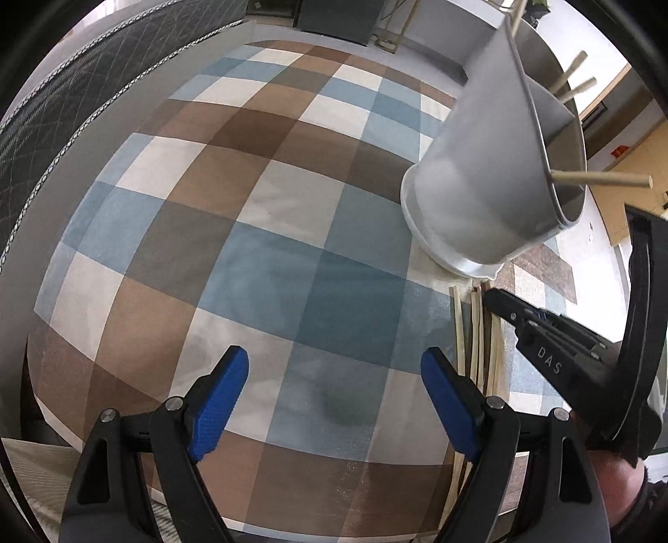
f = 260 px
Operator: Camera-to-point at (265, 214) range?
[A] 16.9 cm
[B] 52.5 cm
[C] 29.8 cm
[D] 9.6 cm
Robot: A
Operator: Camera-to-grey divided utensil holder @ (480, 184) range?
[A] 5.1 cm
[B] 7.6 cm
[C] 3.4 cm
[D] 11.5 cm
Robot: D
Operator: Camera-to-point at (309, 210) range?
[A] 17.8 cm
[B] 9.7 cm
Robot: A
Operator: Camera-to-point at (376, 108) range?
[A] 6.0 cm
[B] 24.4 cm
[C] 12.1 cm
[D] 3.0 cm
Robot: B
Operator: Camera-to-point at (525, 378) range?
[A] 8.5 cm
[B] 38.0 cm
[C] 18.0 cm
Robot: C
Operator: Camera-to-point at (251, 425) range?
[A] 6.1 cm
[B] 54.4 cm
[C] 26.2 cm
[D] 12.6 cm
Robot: D
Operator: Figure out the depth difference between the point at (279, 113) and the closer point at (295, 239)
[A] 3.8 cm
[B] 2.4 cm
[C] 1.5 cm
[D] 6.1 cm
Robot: A
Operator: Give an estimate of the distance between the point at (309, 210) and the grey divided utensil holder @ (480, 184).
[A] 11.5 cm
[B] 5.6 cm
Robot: A
